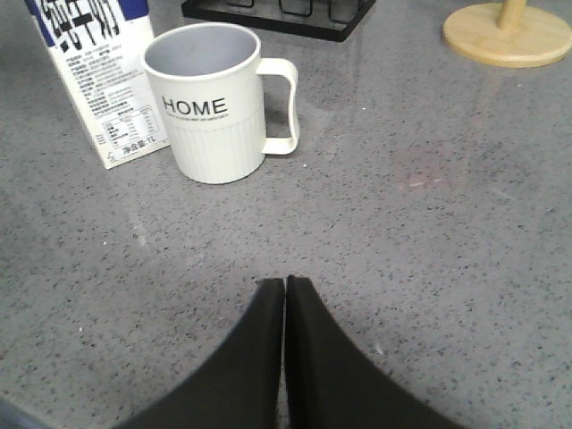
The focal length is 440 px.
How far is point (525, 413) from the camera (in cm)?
22.4
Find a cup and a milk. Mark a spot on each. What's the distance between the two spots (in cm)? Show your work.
Cup: pixel (210, 101), depth ~ 29.6 cm
Milk: pixel (98, 79), depth ~ 33.1 cm
Offset in the image plane ~ 9.2 cm
Depth offset = 33.1 - 29.6 = 3.5 cm
Total distance = sqrt(offset in the image plane**2 + depth offset**2) = sqrt(9.2**2 + 3.5**2) = 9.8 cm
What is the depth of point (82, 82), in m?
0.327
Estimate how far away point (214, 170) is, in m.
0.340
